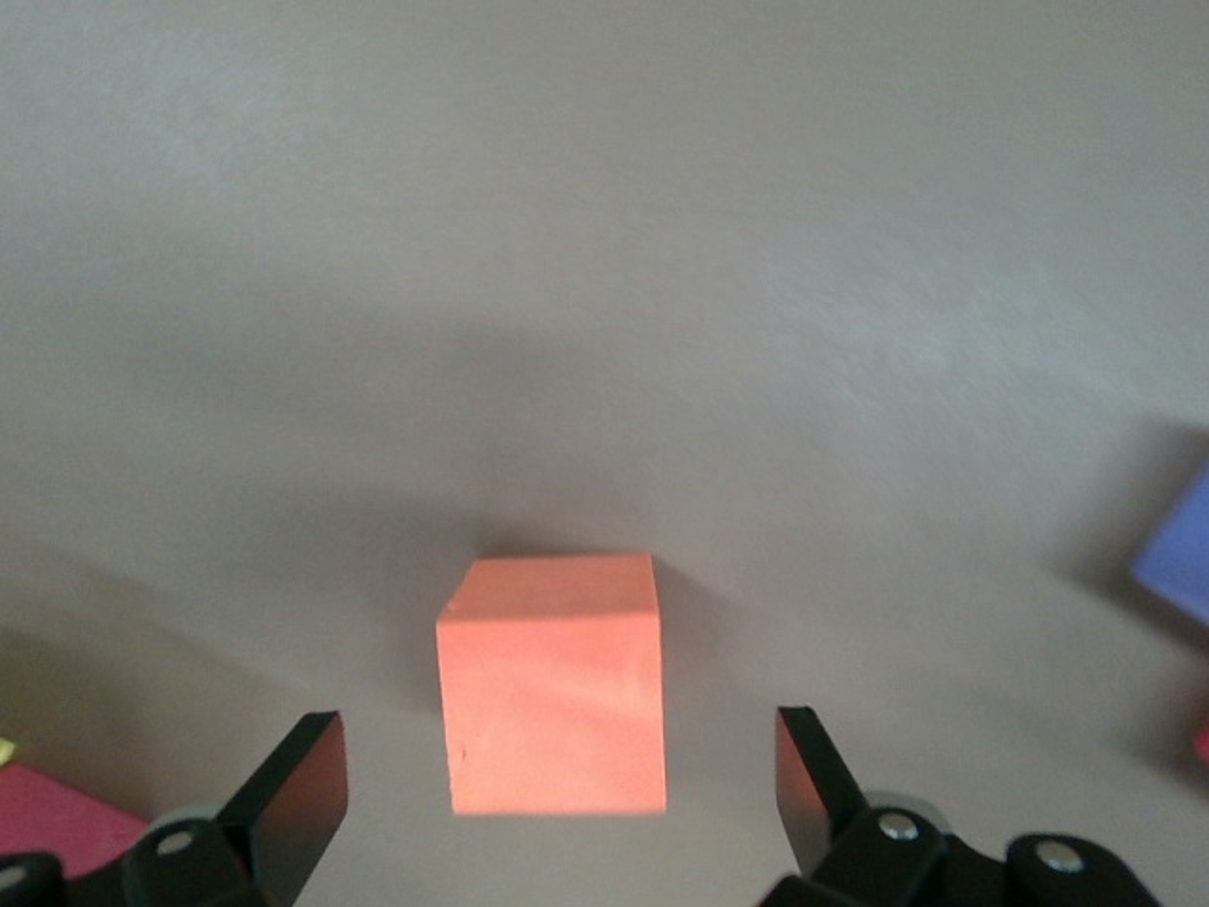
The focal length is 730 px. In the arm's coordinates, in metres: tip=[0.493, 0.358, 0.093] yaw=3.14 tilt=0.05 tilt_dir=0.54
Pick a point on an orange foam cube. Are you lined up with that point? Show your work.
Orange foam cube: at (554, 681)
Spot straight below the gripper: (574, 651)
Gap right in the image ≈ -0.006 m
Gap up in the image ≈ -0.009 m
Image right, in the arm's axes = (cos(yaw), sin(yaw)) = (cos(3.14), sin(3.14)) = (-1.000, 0.002)
Image up, in the arm's axes = (-sin(yaw), cos(yaw)) = (-0.002, -1.000)
Move = gap right * image right + gap up * image up = -0.006 * (-1.000, 0.002) + (-0.009) * (-0.002, -1.000) = (0.006, 0.009) m
Goal = tip + move = (0.493, 0.358) + (0.006, 0.009) = (0.499, 0.367) m
Distance to move = sqrt(0.006^2 + 0.009^2) = 0.011 m
Lined up (within 0.02 m)? 0.011 < 0.02, so yes
